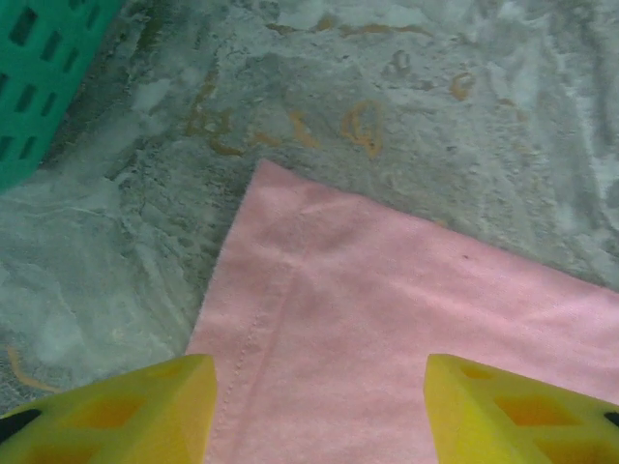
Query: Is the basket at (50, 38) found on the right side of the jaws from the camera's view? Answer yes or no.
Result: no
Query: how far is the hand from the pink cloth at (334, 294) at the finger tips
Measure in centimeters. Reply in plain English.
Result: About 3.2 cm straight-line.
Query: For the hand to aim right at the basket, up or down according to its camera? Reply in plain English.
Result: Shift up.
